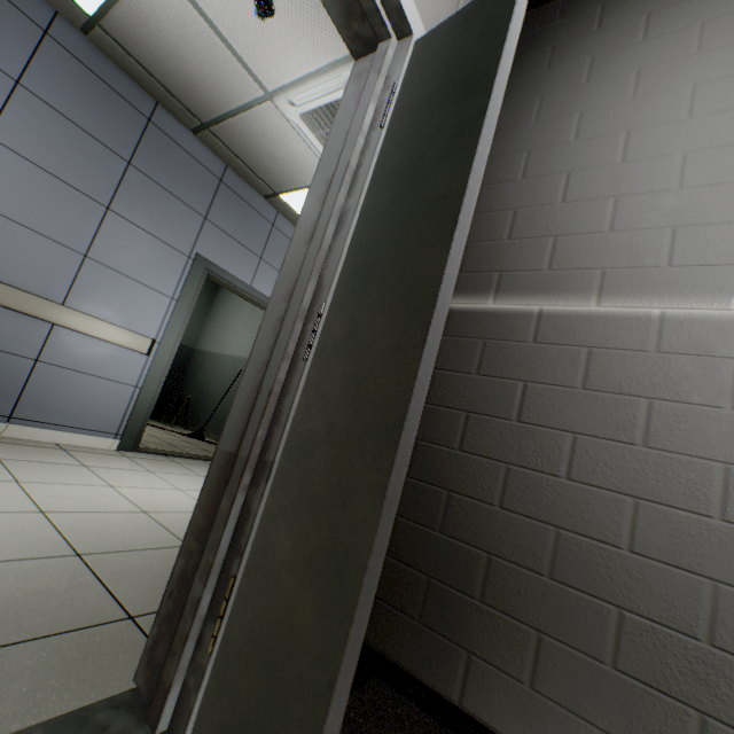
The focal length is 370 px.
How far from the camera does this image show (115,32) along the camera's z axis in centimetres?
294

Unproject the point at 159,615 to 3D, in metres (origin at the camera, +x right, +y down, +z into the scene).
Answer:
(-0.56, 0.68, 1.00)

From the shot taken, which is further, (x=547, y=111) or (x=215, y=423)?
(x=215, y=423)

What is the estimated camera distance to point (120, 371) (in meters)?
3.57

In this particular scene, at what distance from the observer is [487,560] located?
1350 mm

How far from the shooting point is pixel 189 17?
8.68 feet

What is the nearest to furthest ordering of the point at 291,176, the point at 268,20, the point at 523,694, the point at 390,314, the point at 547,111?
the point at 390,314 < the point at 523,694 < the point at 547,111 < the point at 268,20 < the point at 291,176

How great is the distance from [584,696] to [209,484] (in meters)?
1.29

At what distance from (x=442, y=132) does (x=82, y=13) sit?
373cm

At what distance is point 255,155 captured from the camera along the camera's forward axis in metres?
3.89

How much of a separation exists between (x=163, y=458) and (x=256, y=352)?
343cm

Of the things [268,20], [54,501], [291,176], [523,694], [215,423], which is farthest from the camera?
[215,423]

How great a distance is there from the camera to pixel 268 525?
0.91 metres

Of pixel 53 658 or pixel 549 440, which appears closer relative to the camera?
pixel 53 658

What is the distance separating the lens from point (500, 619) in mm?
1272

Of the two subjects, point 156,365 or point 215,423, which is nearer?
point 156,365

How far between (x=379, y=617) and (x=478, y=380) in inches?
41.6

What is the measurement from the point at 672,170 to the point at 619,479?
1.22 metres

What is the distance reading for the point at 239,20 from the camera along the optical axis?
2.56 m

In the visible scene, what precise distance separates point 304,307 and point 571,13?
2.29 meters

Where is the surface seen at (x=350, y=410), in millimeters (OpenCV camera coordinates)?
(-39, 100, 855)

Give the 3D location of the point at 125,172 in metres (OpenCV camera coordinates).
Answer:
(-2.24, -1.80, 3.41)

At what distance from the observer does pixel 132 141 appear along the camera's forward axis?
3.42 meters
